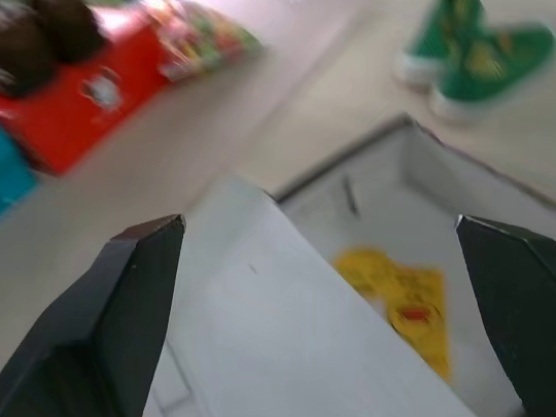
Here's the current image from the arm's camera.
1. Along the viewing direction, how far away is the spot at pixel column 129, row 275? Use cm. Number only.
7.0
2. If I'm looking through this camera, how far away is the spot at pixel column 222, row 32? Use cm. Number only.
49.1
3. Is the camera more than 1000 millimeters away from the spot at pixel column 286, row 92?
no
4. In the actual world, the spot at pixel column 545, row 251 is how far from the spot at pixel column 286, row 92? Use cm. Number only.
38.4
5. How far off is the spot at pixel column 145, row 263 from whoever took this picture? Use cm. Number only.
7.8
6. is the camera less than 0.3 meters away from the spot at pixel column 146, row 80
no
